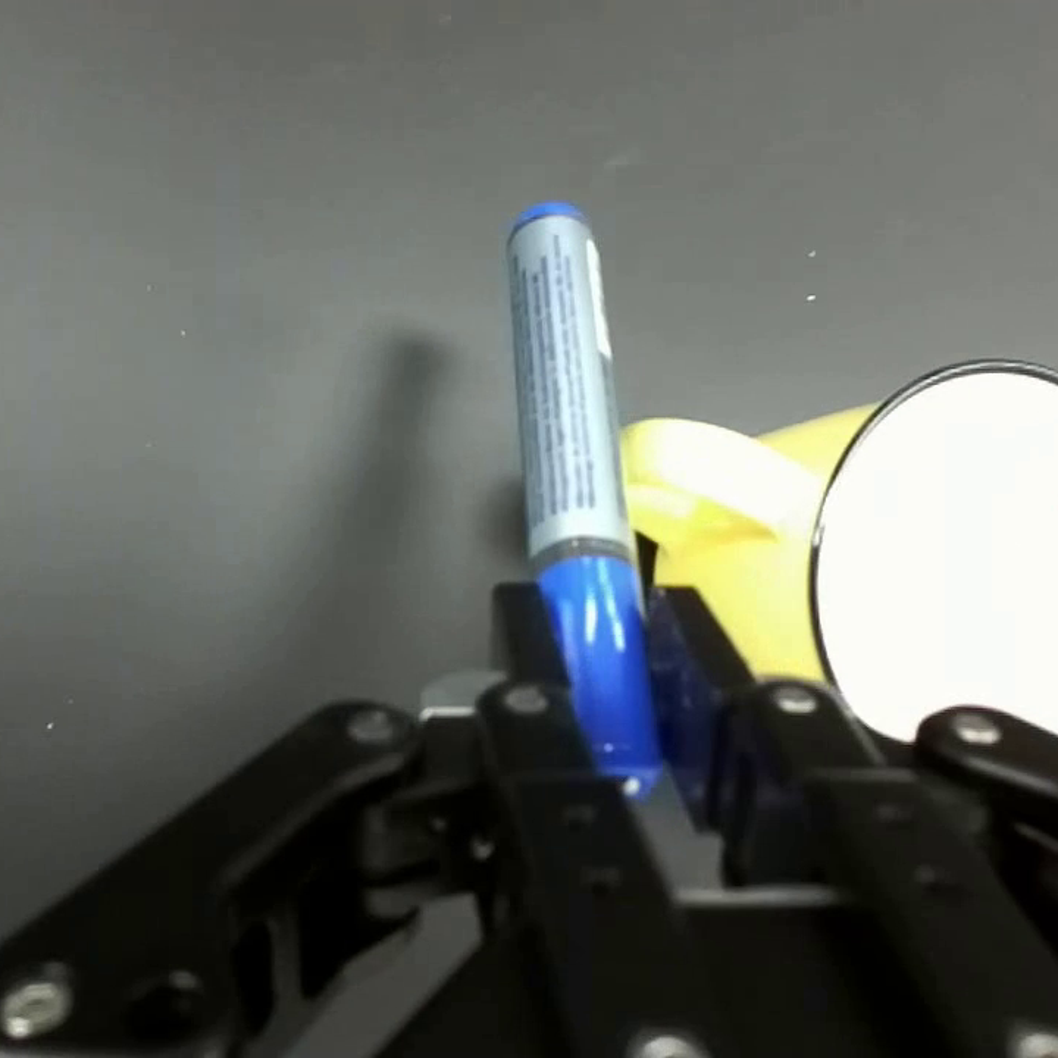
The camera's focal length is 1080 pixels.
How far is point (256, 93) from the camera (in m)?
0.282
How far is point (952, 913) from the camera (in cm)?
8.5
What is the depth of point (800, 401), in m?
0.315
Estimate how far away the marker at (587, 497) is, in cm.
18.5
